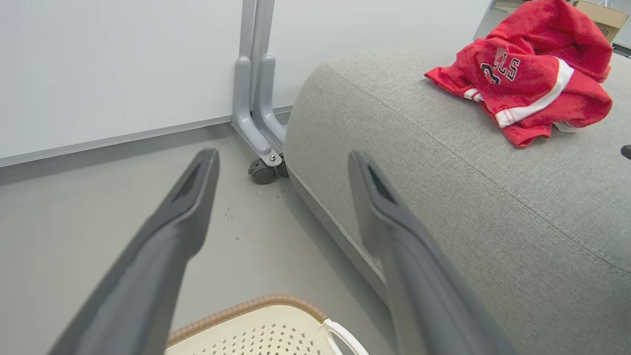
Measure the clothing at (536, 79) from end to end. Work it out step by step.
True span ≈ 15.2 cm
Endpoints: (489, 113), (602, 33)
Span in pixels = √((602 − 489)² + (113 − 33)²) = 138 px
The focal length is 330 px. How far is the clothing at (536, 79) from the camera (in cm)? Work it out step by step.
Depth = focal length × true span / span in pixels = 330 × 15.2 / 138 = 36.3 cm
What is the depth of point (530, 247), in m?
0.312
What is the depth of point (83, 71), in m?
0.597
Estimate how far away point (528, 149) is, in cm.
36.4
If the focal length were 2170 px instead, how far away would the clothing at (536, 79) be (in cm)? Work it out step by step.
Depth = focal length × true span / span in pixels = 2170 × 15.2 / 138 = 239.0 cm
